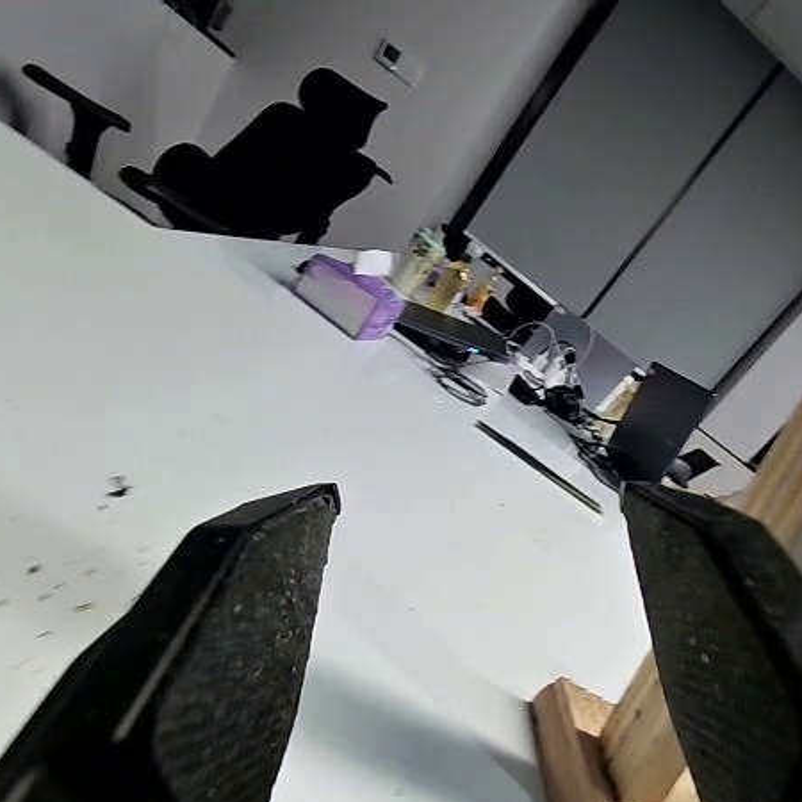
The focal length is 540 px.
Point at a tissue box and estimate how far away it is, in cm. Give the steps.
Pixel: (362, 303)
Opposite edges: (305, 268), (393, 323)
Apparent size = sqrt((393 - 305)**2 + (323 - 268)**2) = 104 px
Actual size ~ 11.9 cm
Depth = focal length * actual size / apparent size = 540 * 11.9 / 104 = 61.8 cm
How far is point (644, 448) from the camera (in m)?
1.03
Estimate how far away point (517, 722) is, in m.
0.25
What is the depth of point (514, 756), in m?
0.23
